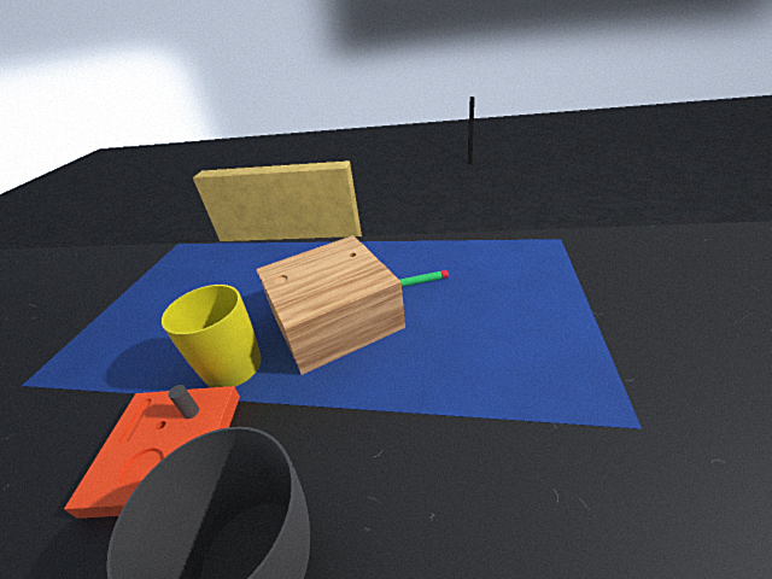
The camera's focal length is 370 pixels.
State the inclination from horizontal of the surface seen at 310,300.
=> ~0°
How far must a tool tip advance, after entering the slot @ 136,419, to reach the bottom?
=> ~0.3 cm
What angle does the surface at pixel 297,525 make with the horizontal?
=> ~88°
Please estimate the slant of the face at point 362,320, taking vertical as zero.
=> ~0°
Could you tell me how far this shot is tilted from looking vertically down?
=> ~52°
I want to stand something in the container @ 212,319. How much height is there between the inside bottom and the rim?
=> ~8.2 cm
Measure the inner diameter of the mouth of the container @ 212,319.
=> ~6.8 cm
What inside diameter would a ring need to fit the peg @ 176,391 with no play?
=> ~1.4 cm
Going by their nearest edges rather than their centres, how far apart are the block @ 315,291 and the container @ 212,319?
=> ~2.6 cm
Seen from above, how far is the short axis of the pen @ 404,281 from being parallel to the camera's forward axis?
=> ~11°
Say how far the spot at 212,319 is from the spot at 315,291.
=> ~11.9 cm
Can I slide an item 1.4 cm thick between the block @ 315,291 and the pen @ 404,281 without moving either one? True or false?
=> False
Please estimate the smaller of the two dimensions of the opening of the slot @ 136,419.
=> ~1.0 cm
